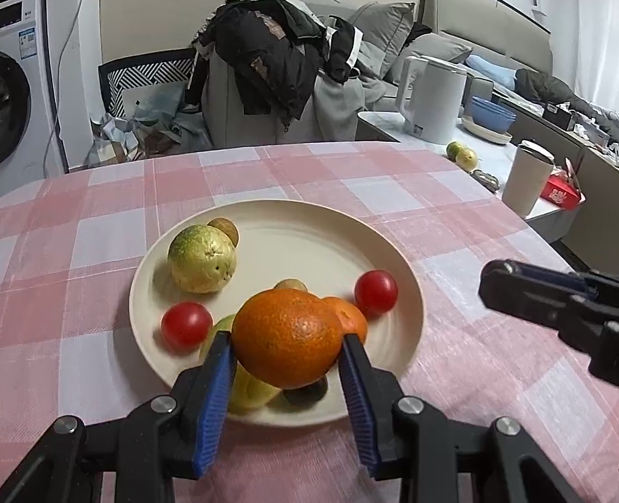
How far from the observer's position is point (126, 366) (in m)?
0.182

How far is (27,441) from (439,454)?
218 millimetres

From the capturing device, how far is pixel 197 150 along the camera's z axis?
1313 mm

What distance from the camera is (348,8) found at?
1538mm

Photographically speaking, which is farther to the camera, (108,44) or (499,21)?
(499,21)

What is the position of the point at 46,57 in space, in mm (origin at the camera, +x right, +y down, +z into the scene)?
(-919, -704, 755)

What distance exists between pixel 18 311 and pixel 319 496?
25.7cm

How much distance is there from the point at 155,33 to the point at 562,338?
184.0 cm

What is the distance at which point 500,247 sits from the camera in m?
0.333

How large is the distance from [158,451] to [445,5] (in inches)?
95.45

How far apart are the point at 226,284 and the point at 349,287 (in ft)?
0.306

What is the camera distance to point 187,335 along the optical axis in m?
0.182

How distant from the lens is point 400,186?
0.405 meters

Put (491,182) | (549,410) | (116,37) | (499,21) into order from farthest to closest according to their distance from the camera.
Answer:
1. (499,21)
2. (116,37)
3. (491,182)
4. (549,410)

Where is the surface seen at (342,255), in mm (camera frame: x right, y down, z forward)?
(28, 3, 281)

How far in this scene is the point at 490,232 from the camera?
35.5 cm

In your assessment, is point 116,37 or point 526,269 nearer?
point 526,269

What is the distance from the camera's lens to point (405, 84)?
767 mm

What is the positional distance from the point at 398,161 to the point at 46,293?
458mm

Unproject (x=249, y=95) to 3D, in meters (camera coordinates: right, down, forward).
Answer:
(-0.184, -0.496, 0.972)

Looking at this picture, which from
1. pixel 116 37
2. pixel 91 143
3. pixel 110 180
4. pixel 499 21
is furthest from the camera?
pixel 499 21

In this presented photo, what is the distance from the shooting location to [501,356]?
221 mm

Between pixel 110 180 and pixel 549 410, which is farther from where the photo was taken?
pixel 110 180
